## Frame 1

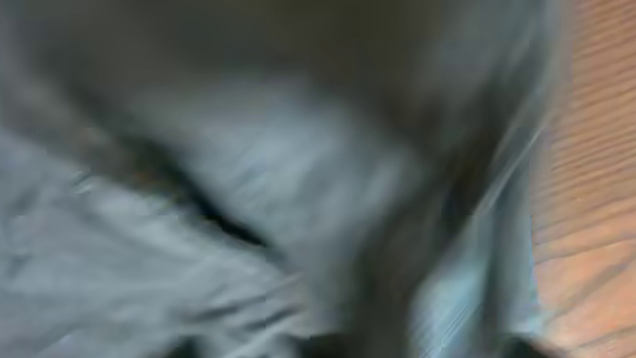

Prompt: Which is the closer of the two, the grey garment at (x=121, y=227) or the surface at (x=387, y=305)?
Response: the grey garment at (x=121, y=227)

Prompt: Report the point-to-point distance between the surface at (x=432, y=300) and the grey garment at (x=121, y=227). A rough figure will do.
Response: 6 inches

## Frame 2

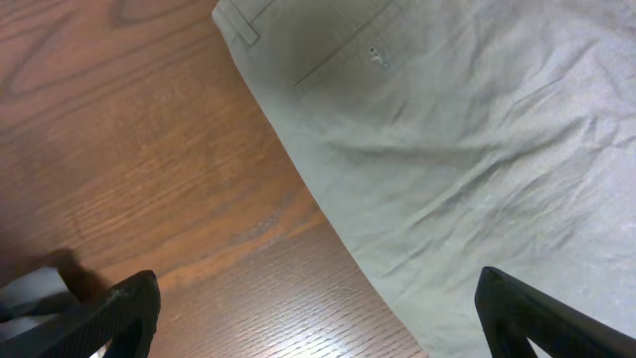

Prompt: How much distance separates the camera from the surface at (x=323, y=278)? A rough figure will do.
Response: 11 inches

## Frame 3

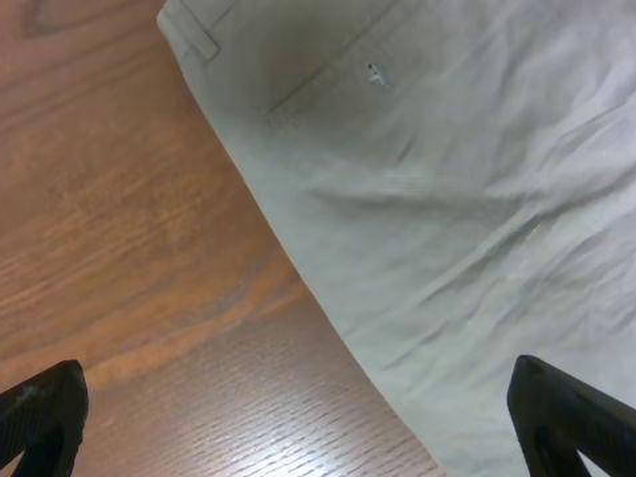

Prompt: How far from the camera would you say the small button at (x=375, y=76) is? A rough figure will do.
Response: 10 inches

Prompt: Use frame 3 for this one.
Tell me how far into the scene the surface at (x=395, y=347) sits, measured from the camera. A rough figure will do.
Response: 10 inches

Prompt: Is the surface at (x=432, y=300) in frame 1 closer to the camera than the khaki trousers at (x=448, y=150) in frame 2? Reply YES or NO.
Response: YES

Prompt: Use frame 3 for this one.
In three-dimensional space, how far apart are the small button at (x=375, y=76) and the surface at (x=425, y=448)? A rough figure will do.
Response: 9 inches

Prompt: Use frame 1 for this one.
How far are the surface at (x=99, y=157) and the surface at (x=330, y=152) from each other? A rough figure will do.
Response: 3 inches

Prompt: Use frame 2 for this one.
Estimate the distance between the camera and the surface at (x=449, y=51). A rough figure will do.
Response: 10 inches

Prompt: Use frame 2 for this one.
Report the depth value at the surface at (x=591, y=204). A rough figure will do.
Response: 9 inches

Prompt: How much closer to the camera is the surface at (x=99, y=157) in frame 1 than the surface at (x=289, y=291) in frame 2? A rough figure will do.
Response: 4 inches

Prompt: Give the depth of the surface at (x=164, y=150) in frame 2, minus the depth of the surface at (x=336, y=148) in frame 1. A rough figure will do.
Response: 4 inches

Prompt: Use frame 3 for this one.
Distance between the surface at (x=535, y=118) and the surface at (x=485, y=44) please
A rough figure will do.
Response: 2 inches

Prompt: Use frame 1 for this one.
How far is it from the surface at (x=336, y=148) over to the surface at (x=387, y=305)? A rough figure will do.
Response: 3 inches

